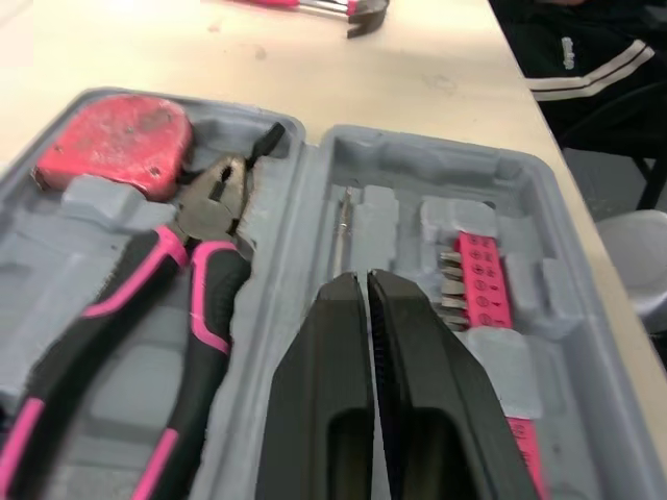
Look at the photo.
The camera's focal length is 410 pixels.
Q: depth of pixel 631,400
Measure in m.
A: It's roughly 0.134 m from the lens.
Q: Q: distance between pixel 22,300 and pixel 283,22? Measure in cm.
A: Around 27.6 cm, point to point.
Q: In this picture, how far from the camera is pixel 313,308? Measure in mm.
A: I'd say 77 mm.
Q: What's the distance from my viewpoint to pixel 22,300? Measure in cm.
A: Close to 14.8 cm.
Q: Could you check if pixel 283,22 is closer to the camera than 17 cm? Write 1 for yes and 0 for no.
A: 0
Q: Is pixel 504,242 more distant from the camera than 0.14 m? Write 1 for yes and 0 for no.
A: 1
